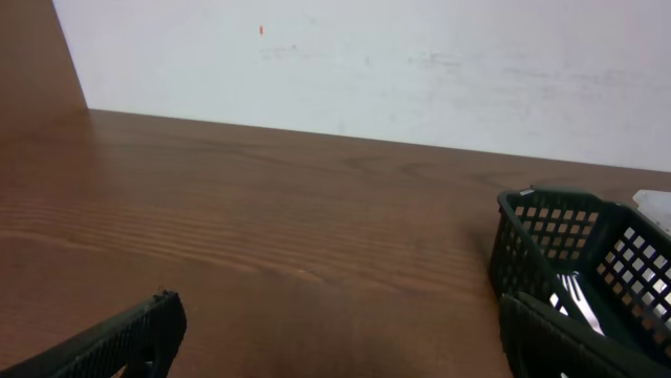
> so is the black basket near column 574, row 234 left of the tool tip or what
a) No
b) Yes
a
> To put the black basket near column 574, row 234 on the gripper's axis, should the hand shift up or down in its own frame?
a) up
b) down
b
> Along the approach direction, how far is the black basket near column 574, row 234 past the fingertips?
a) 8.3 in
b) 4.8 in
a
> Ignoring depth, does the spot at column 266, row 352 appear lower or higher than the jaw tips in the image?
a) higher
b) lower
b
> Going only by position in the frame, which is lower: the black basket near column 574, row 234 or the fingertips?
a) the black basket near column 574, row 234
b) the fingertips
b
